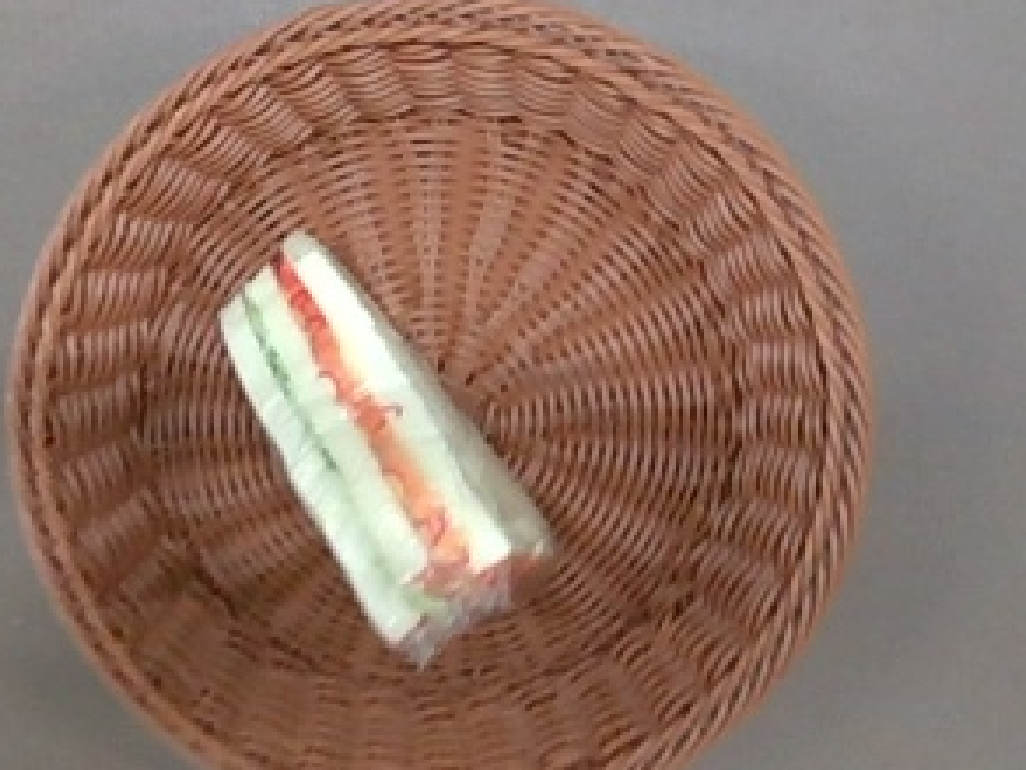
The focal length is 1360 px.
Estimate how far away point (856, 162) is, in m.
0.49
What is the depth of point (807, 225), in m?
0.44
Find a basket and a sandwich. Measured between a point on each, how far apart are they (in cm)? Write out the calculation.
Basket: pixel (677, 208), depth ≈ 48.1 cm
Sandwich: pixel (379, 449), depth ≈ 41.7 cm
Difference in the image plane ≈ 13.3 cm
Depth difference = 48.1 - 41.7 = 6.4 cm
Straight-line distance = sqrt(difference in the image plane^2 + depth difference^2) = sqrt(13.3^2 + 6.4^2) = 14.8 cm
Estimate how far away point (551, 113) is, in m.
0.47
